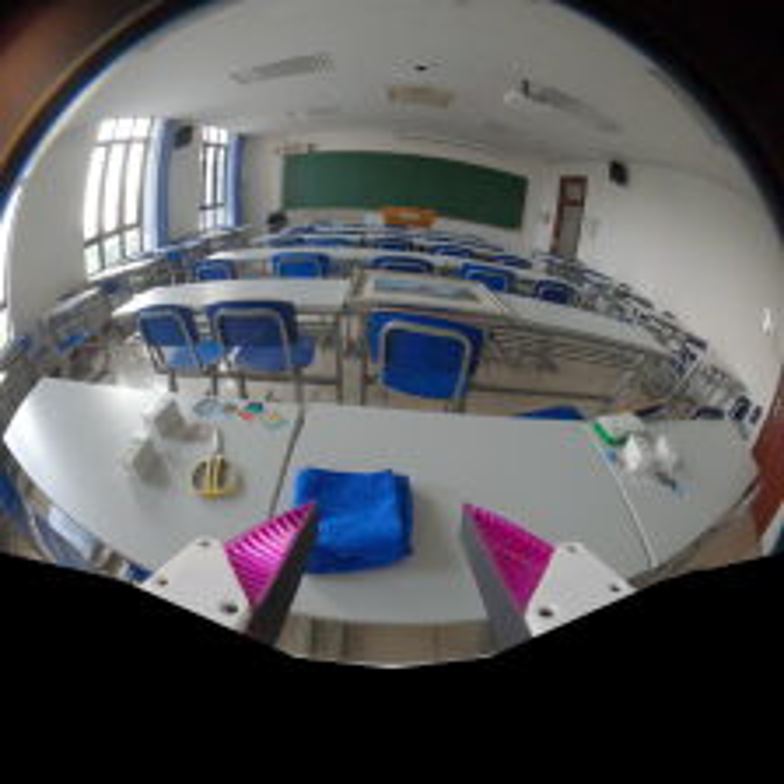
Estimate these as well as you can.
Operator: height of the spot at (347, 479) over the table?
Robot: 1.0 inches
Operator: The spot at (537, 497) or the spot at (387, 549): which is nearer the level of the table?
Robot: The spot at (537, 497)
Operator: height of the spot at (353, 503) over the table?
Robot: 0.9 inches
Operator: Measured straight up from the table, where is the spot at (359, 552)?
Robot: 1.5 inches
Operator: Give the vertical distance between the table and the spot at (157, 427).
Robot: 0.8 inches
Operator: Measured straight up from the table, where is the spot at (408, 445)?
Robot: 0.0 inches
